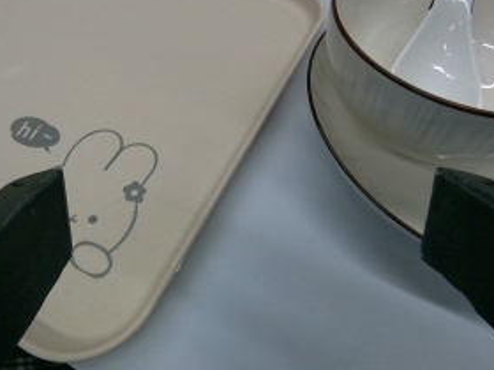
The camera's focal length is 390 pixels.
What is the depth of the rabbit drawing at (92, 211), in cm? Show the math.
Physical span ≈ 7.1 cm
Opposite edges: (73, 265), (120, 136)
Apparent span = √((120 − 73)² + (265 − 136)²) = 137 px
Distance = focal length × physical span / apparent span = 390 × 7.1 / 137 = 20.2 cm
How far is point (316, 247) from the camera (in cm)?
17.1
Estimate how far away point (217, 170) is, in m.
0.194
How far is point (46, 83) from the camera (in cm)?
23.3
